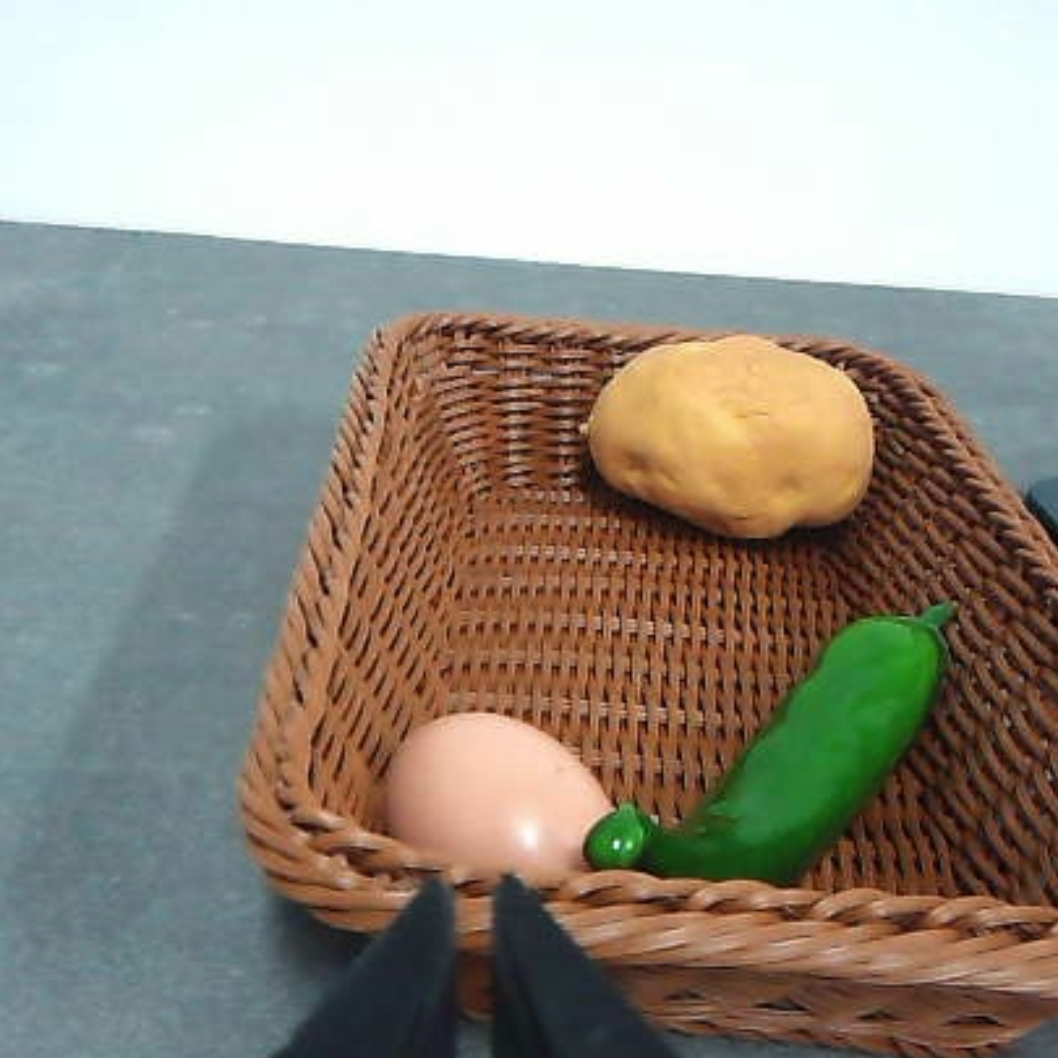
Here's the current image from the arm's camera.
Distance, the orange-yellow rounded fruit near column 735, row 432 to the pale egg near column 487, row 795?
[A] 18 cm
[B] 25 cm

[A] 18 cm

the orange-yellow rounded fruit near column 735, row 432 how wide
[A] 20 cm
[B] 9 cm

[B] 9 cm

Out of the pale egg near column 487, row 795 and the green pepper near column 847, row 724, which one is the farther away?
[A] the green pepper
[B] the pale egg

[A] the green pepper

